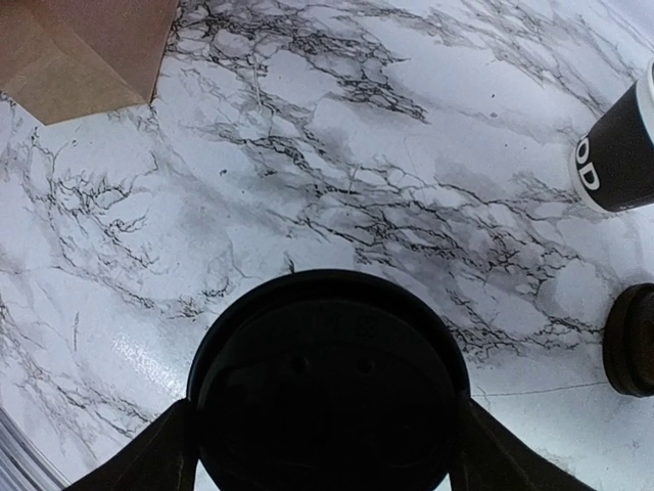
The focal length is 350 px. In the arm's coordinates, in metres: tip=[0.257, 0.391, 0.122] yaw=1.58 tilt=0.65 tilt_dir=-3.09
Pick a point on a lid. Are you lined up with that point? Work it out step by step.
Lid: at (327, 384)
Where the gripper would land if lowered vertically: (322, 421)
Gap right in the picture ≈ 0.001 m
Gap up in the picture ≈ 0.013 m
Picture right, in the arm's axes = (cos(yaw), sin(yaw)) = (cos(1.58), sin(1.58)) = (-0.009, 1.000)
Picture up, in the arm's axes = (-sin(yaw), cos(yaw)) = (-1.000, -0.009)
Move = gap right × picture right + gap up × picture up = 0.001 × (-0.009, 1.000) + 0.013 × (-1.000, -0.009) = (-0.013, 0.001) m
Goal = tip + move = (0.257, 0.391) + (-0.013, 0.001) = (0.244, 0.392) m
Distance to move = √((-0.013)² + 0.001²) = 0.013 m
Lined up (within 0.02 m)? 0.013 < 0.02, so yes
